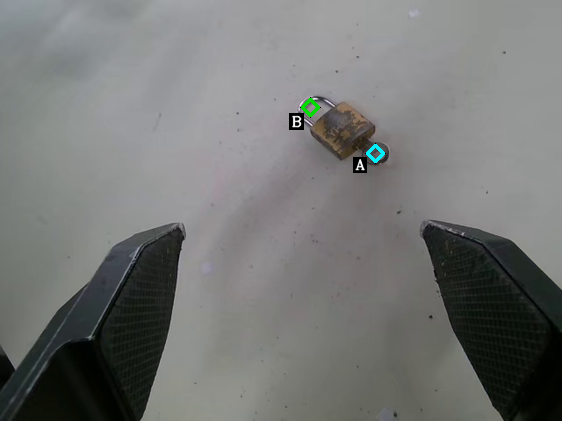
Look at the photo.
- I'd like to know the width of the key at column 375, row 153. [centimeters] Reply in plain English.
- The real-world width of the key at column 375, row 153 is close to 1.1 cm.
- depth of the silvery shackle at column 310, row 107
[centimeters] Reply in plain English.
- The z-distance from the camera to the silvery shackle at column 310, row 107 is 17.9 cm.
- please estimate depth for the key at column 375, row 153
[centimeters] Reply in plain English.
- The camera depth at the key at column 375, row 153 is 15.6 cm.
